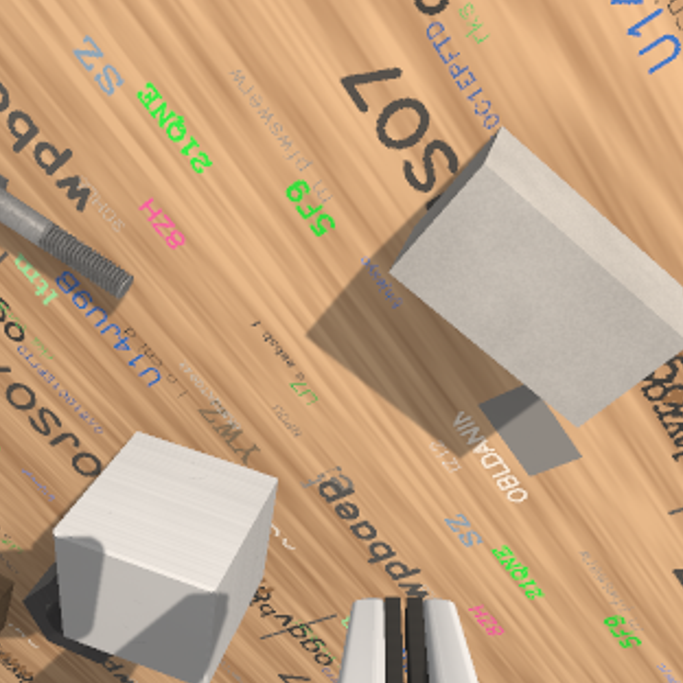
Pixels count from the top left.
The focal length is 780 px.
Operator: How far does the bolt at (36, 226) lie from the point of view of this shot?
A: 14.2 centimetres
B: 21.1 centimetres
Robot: B
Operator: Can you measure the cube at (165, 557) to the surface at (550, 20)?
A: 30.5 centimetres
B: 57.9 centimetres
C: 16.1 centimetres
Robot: C
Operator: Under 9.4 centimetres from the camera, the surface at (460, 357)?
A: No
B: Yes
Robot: A
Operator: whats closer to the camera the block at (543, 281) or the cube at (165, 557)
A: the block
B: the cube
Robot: A
